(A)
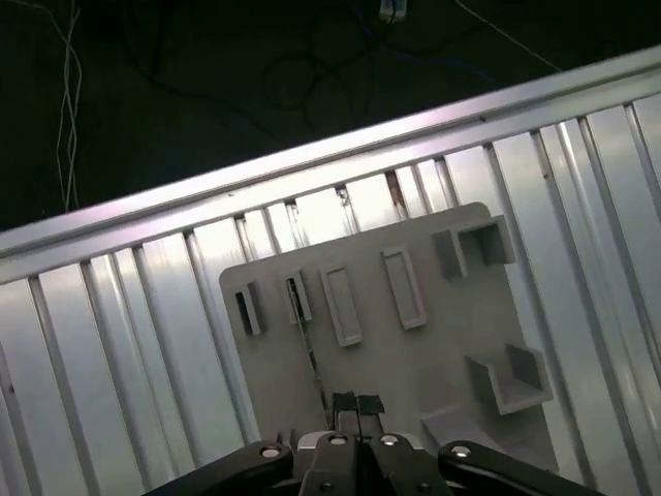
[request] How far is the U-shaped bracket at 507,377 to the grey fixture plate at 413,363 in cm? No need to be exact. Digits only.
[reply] 7
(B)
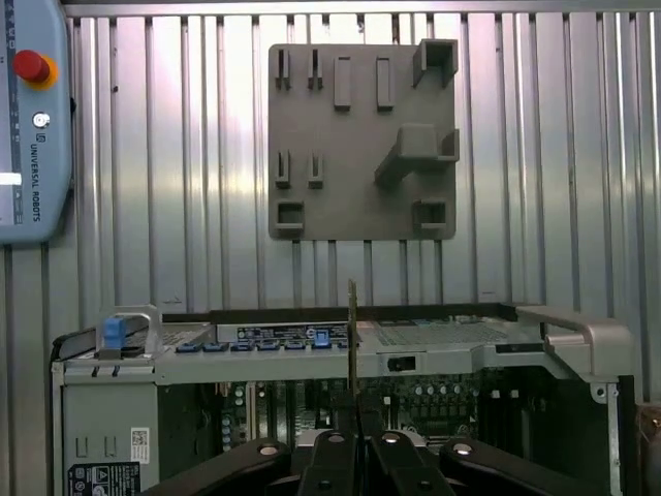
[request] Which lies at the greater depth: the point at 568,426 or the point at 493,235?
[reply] point at 493,235
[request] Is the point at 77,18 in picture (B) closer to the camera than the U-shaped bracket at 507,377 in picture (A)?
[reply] No
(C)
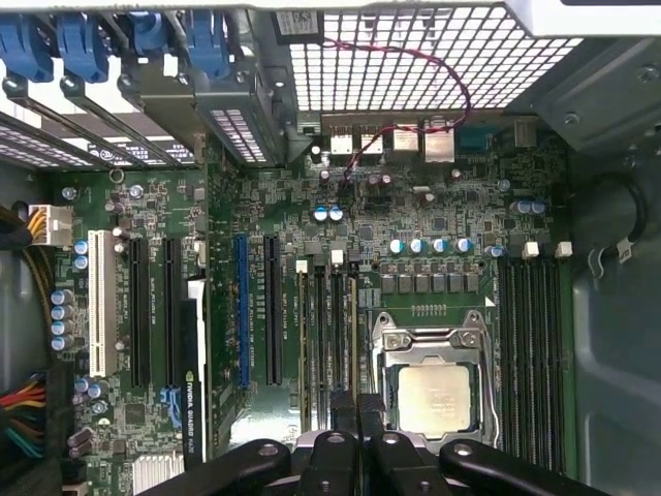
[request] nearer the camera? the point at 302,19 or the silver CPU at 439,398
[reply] point at 302,19
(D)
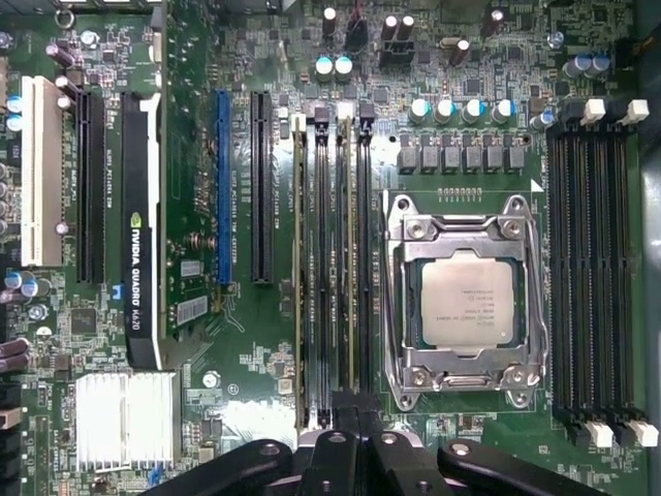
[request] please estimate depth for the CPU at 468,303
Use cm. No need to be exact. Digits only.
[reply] 19
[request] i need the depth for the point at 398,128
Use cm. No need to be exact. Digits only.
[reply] 20
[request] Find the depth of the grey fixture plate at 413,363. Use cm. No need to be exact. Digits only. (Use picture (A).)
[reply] 30
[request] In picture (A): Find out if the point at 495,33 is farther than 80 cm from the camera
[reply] Yes
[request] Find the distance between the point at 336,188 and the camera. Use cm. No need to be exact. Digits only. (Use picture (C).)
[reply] 25
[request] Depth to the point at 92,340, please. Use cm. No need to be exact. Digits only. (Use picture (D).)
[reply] 19
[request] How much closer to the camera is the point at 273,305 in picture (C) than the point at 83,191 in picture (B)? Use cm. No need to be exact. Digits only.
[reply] 20
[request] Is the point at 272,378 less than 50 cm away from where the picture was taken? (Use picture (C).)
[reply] Yes
